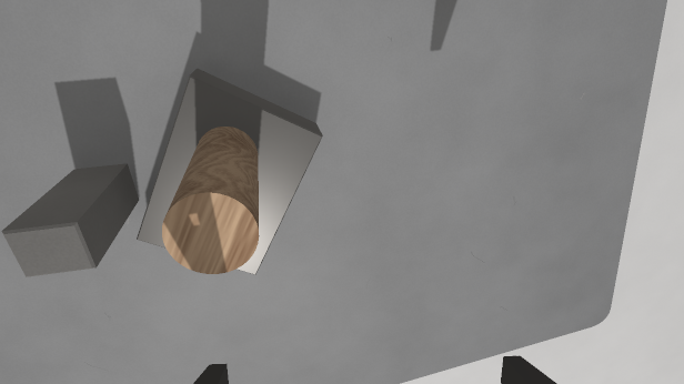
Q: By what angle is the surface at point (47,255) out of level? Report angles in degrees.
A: 0 deg.
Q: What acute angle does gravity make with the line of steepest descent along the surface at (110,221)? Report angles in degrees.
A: 0 deg.
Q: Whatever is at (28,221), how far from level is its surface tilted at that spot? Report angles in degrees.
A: 90 deg.
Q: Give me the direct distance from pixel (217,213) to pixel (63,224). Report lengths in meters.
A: 0.06 meters.
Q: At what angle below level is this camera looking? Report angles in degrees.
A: 64 deg.
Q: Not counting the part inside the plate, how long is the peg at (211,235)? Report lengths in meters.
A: 0.06 meters.
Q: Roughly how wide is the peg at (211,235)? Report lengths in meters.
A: 0.02 meters.
